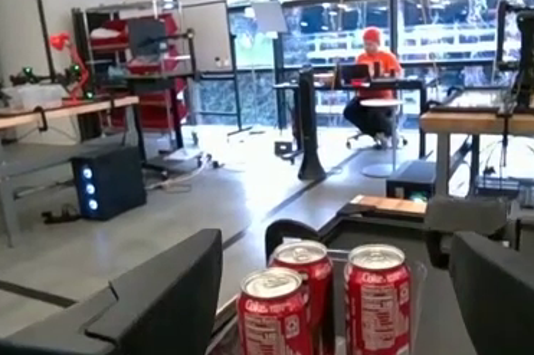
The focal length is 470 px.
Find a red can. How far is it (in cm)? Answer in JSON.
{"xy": [271, 302], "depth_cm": 38.6}
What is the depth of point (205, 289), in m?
0.09
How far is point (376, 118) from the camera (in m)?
3.88
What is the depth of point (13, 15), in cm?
390.6
